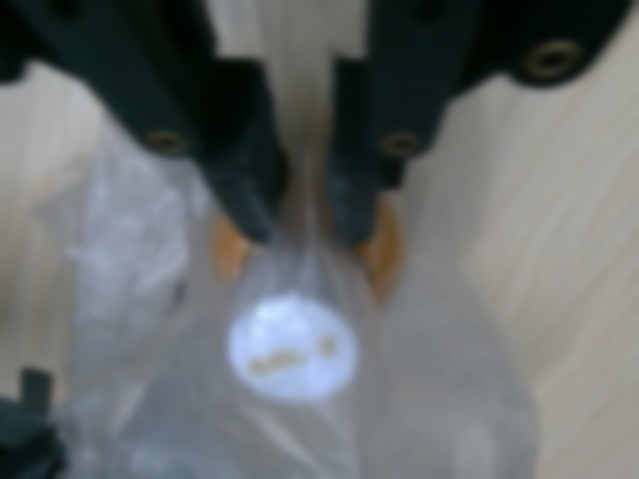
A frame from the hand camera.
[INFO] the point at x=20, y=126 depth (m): 0.25
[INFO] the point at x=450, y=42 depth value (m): 0.05
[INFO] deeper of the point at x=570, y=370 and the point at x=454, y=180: point at x=570, y=370
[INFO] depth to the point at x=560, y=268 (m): 0.27
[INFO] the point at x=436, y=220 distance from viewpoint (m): 0.26
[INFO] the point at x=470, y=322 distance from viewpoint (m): 0.27
